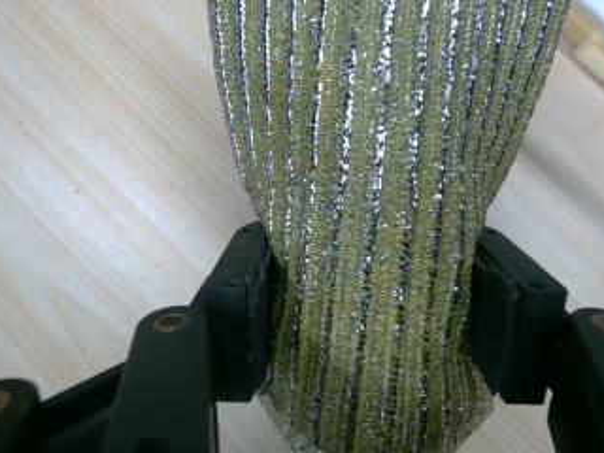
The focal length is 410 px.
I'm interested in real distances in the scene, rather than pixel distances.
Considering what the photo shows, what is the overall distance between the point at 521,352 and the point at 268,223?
0.053 metres

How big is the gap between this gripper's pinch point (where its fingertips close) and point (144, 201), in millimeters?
89

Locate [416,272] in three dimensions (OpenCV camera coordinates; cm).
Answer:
(2.1, 0.9, 7.4)

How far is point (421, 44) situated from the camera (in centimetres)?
6.3

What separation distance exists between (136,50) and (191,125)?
0.125 feet

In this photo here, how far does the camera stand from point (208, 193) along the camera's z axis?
0.156 m

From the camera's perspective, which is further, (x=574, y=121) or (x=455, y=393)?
(x=574, y=121)

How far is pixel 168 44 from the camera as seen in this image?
6.42 inches

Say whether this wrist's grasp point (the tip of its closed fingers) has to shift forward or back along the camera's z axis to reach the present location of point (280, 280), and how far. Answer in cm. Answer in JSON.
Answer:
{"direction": "back", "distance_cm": 2.7}

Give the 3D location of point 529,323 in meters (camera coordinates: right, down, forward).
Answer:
(0.038, 0.016, 0.066)

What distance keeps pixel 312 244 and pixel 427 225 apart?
0.022m

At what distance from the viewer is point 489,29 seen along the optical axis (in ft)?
0.207

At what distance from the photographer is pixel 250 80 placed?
0.255 ft

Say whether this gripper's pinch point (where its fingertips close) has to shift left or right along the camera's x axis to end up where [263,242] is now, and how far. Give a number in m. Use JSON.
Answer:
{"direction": "left", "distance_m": 0.024}

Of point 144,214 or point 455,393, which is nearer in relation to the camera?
point 455,393

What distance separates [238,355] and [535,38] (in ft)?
0.248

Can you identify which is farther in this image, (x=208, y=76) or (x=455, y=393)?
(x=208, y=76)

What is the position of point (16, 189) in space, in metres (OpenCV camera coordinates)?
(-0.107, -0.014, 0.160)

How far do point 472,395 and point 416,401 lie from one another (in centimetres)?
1.3

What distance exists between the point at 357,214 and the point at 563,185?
118 millimetres

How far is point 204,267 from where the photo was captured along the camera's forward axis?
153mm

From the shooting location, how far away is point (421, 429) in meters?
0.077

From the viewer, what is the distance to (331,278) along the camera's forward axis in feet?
0.255

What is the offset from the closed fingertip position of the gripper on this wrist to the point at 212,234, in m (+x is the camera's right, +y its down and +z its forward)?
(-0.049, -0.003, 0.043)

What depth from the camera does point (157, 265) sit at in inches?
6.06
